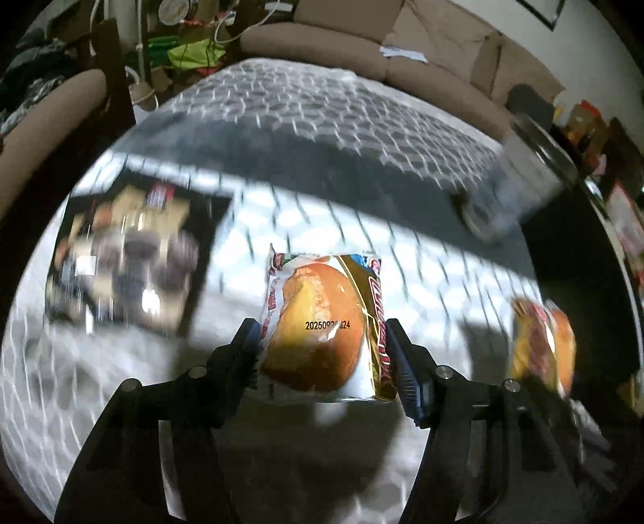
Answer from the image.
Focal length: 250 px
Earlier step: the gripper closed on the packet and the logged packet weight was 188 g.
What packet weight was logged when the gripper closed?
188 g
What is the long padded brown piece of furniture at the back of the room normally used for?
It is normally used for sitting or lounging on.
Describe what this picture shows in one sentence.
A black two-fingered gripper holds a wrapped bun or cake above a table with a patterned cover, with a tray of assorted items, a cup and another packet nearby and a sofa behind.
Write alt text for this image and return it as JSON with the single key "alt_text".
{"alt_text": "Black gripper holding a packaged baked snack over a table with a grey and white patterned cover in a living room"}
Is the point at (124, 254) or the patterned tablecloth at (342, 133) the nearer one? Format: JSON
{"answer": "point at (124, 254)"}
